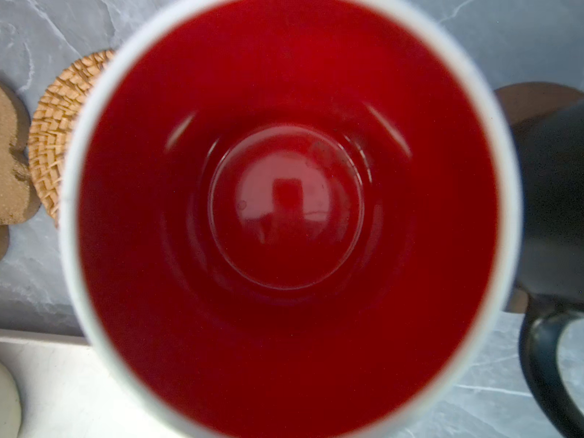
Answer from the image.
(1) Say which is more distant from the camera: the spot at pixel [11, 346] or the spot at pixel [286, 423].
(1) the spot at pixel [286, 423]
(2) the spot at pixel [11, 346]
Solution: 2
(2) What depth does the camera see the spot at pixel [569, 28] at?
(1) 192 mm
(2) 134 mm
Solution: 2
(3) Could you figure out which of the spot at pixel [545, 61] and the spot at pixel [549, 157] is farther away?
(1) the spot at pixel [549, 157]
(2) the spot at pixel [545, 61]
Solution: 2
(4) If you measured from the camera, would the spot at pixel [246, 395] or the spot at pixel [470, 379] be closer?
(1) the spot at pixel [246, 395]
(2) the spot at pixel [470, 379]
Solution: 1
